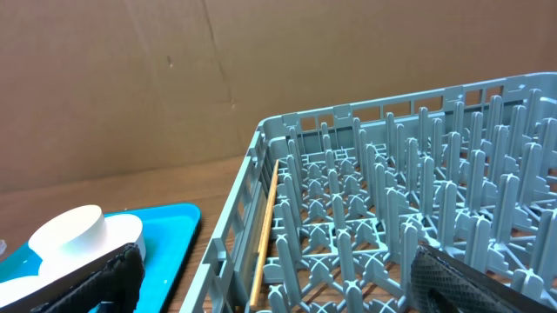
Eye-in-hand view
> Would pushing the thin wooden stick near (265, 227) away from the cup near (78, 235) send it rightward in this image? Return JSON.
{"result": "yes"}
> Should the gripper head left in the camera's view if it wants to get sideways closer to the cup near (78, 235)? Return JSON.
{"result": "yes"}
